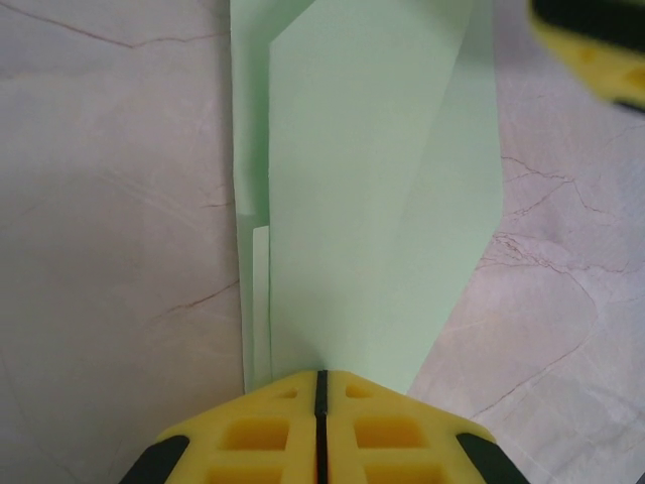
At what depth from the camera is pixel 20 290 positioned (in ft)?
0.210

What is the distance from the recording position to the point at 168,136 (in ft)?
0.248

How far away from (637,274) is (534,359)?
0.314ft

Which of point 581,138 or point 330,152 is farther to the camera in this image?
point 581,138

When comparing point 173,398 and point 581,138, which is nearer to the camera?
point 173,398

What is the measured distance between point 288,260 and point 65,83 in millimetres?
53

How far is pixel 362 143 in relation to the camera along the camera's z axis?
9.9 cm

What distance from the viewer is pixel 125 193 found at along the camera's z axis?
72 millimetres

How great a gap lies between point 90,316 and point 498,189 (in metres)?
0.123

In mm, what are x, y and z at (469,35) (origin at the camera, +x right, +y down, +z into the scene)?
(47, -64, 121)

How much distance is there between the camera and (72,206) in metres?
0.067

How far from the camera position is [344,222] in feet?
0.317

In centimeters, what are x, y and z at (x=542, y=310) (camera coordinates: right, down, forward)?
(8.6, 2.5, 14.9)

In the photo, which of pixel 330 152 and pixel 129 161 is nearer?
pixel 129 161

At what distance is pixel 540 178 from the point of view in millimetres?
145

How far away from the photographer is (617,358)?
0.186 meters

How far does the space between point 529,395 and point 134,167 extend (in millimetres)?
153

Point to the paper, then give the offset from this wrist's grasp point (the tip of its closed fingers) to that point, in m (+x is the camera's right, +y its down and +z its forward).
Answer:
(373, 202), offset (0.014, -0.046, 0.009)
